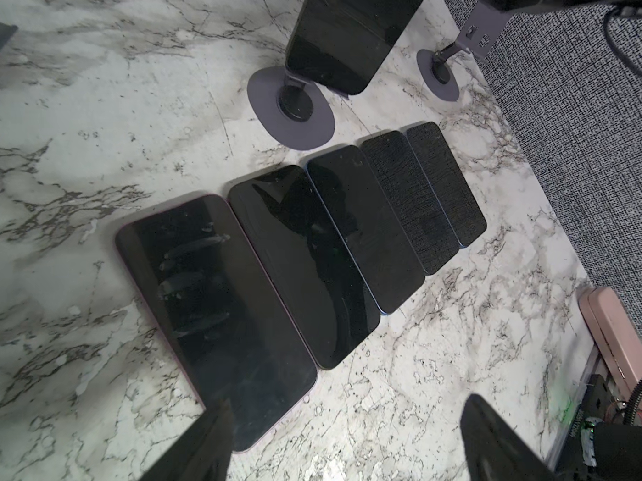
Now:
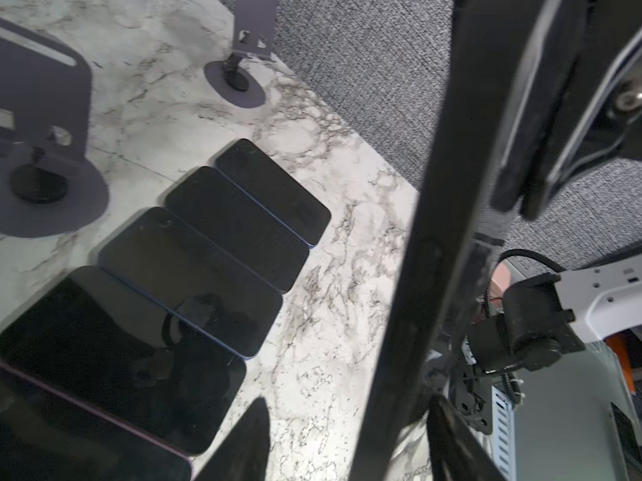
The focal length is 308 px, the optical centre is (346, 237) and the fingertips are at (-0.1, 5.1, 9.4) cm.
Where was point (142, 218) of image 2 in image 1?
[342, 150]
